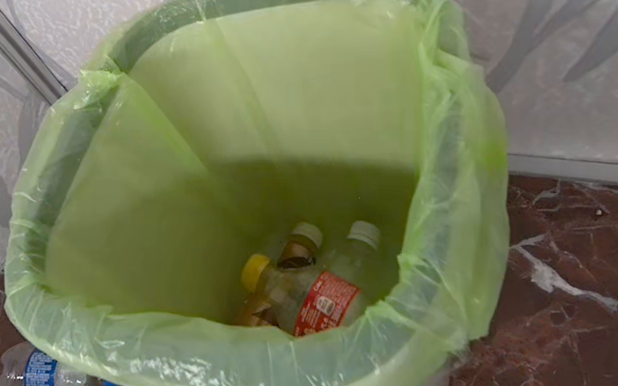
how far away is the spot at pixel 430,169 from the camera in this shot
Around 225 millimetres.
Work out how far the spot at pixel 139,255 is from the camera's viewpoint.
About 379 millimetres from the camera.
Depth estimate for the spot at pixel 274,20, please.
Maybe 362 millimetres.
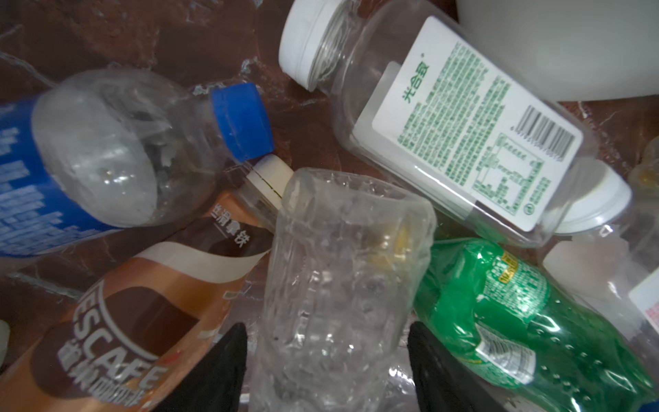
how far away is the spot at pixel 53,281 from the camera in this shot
Around 135 millimetres.
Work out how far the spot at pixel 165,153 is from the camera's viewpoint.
About 93 millimetres from the camera.
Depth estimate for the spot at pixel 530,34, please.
Maybe 99 millimetres.
